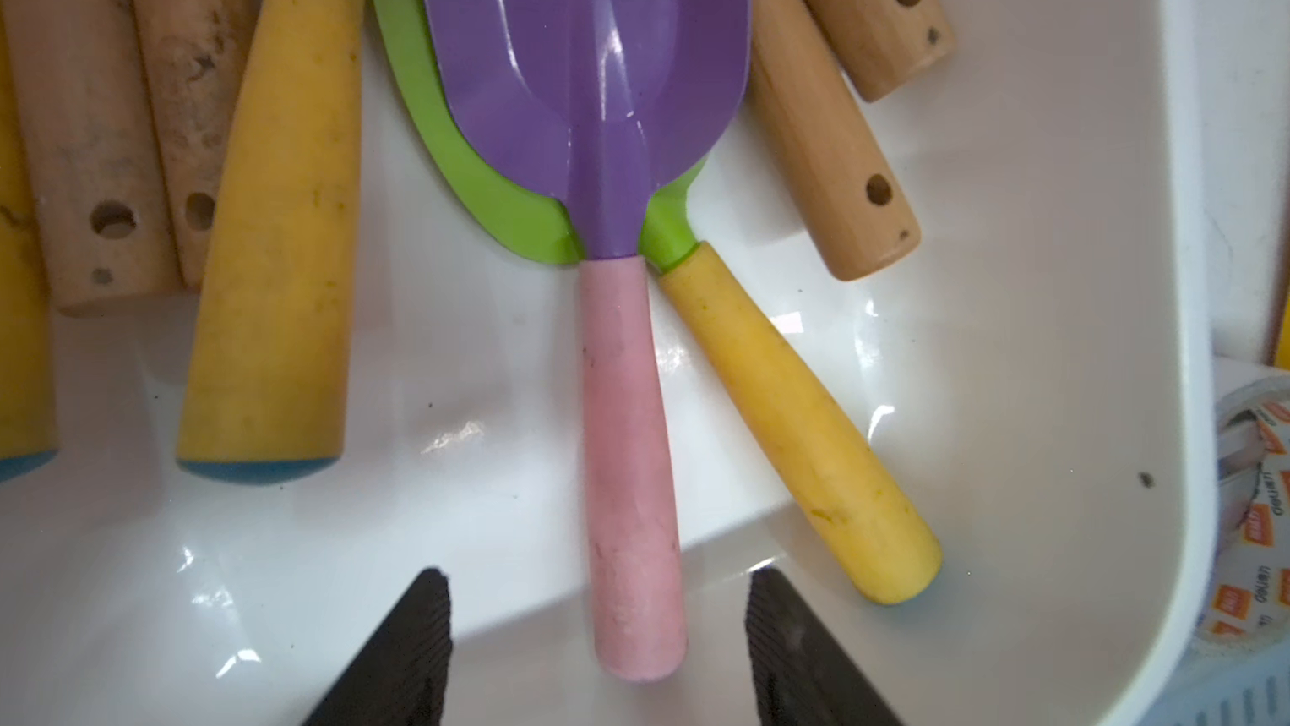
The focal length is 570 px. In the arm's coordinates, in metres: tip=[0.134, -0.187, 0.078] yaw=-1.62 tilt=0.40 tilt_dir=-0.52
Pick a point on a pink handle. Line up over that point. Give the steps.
Pink handle: pixel (635, 575)
Spot straight below the gripper: (553, 451)
Error right in the picture ≈ 0.017 m
Error up in the picture ≈ -0.020 m
Picture right, in the arm's axes = (cos(yaw), sin(yaw)) = (cos(-1.62), sin(-1.62)) = (-0.049, -0.999)
Picture up, in the arm's axes = (-sin(yaw), cos(yaw)) = (0.999, -0.049)
Move = error right × picture right + error up × picture up = 0.017 × (-0.049, -0.999) + (-0.020) × (0.999, -0.049) = (-0.021, -0.016) m
Target = tip + move = (0.134, -0.187) + (-0.021, -0.016) = (0.113, -0.203) m
Length of the move = √((-0.021)² + (-0.016)²) = 0.026 m
Lined up before the move (within 0.02 m)? 0.026 ≥ 0.02, so no
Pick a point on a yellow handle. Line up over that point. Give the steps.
Yellow handle: pixel (856, 505)
Spot straight below the gripper: (553, 451)
Error right in the picture ≈ 0.071 m
Error up in the picture ≈ -0.006 m
Picture right, in the arm's axes = (cos(yaw), sin(yaw)) = (cos(-1.62), sin(-1.62)) = (-0.049, -0.999)
Picture up, in the arm's axes = (-sin(yaw), cos(yaw)) = (0.999, -0.049)
Move = error right × picture right + error up × picture up = 0.071 × (-0.049, -0.999) + (-0.006) × (0.999, -0.049) = (-0.009, -0.071) m
Target = tip + move = (0.134, -0.187) + (-0.009, -0.071) = (0.125, -0.258) m
Length of the move = √((-0.009)² + (-0.071)²) = 0.072 m
Lined up before the move (within 0.02 m)? 0.072 ≥ 0.02, so no
